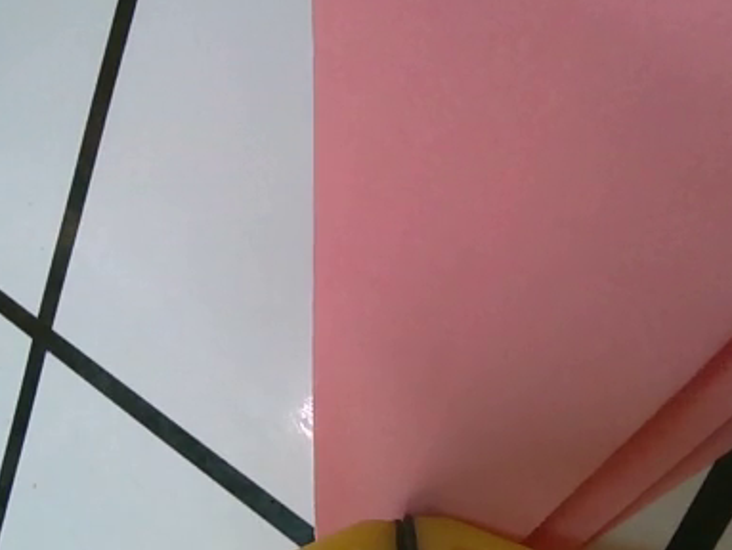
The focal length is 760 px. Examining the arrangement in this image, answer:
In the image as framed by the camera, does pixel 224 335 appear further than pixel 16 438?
No

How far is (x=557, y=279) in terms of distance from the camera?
7.9 cm

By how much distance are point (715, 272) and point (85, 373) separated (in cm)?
9.6

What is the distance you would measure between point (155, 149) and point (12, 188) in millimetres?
34

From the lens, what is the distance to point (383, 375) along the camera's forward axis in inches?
3.63

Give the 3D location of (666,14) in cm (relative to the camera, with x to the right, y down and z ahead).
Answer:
(2.8, -2.5, 7.0)

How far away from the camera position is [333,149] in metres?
0.095

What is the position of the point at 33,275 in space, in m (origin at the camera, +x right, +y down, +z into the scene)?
(-0.056, 0.000, 0.128)

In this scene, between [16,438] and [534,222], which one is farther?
[16,438]

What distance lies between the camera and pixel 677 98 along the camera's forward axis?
70mm

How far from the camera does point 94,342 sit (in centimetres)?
12.2

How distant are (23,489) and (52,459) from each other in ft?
0.035

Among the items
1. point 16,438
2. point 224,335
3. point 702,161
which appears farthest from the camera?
point 16,438

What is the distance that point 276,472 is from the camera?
0.104 metres

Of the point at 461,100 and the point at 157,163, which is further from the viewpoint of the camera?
the point at 157,163

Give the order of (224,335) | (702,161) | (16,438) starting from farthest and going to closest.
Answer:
(16,438) → (224,335) → (702,161)

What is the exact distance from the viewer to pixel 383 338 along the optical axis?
92 mm

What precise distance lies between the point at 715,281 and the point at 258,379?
6.1 cm

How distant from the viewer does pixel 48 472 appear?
0.426 feet

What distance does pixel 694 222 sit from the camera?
7.0 cm

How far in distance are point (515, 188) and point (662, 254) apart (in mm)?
17

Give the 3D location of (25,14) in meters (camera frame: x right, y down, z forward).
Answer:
(-0.055, -0.042, 0.124)
